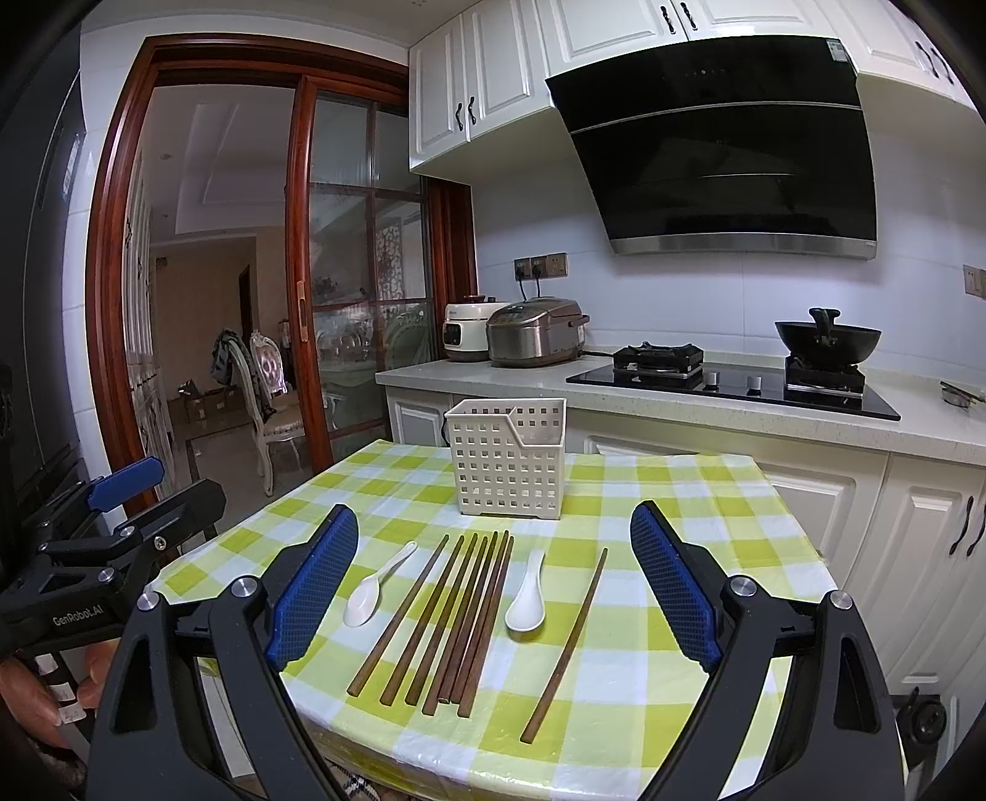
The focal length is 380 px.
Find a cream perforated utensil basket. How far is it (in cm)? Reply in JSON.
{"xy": [508, 446], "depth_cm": 47.0}
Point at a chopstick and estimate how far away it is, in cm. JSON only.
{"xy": [361, 677], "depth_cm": 24.1}
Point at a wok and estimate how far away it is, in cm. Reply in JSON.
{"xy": [819, 337], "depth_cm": 57.7}
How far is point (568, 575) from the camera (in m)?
0.372
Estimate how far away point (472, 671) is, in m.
0.253
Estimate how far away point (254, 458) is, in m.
2.917
